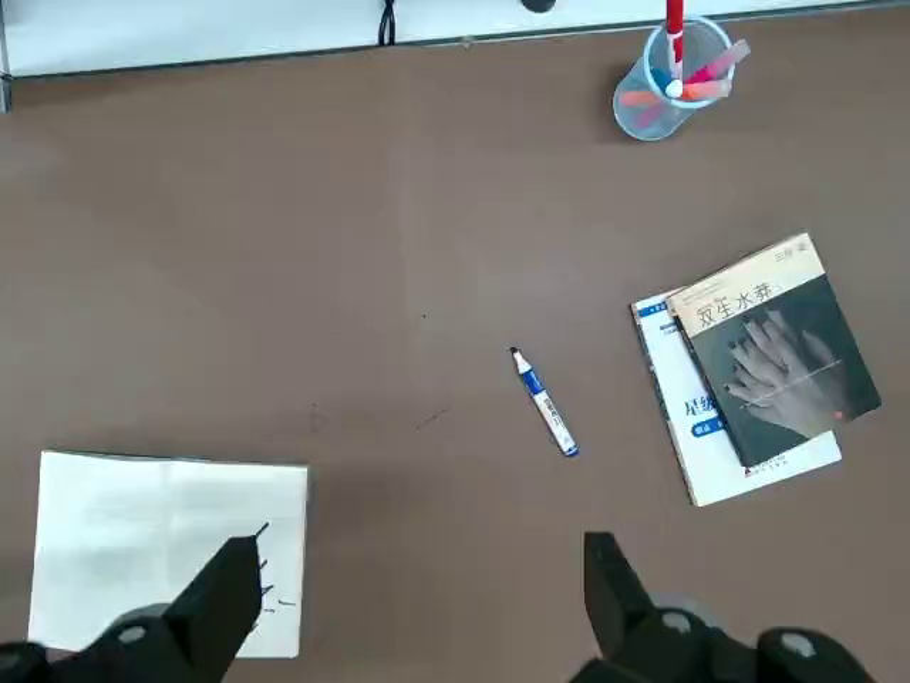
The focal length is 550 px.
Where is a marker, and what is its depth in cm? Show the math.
Position in the image: (542, 399)
Edge pixels: (513, 348), (573, 456)
Size in the image = sqrt((573 - 513)^2 + (456 - 348)^2) = 124 px
Real size ≈ 13.8 cm
Depth = focal length * real size / size in the image = 550 * 13.8 / 124 = 61.2 cm
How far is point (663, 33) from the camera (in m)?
0.533
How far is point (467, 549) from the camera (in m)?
0.615
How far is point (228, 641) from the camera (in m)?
0.121
